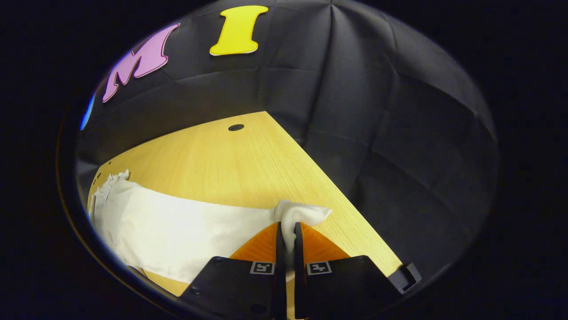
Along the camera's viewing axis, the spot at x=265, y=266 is 2.5 in out.
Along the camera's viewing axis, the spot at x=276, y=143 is 12.8 in out.
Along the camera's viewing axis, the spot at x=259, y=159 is 10.8 in out.
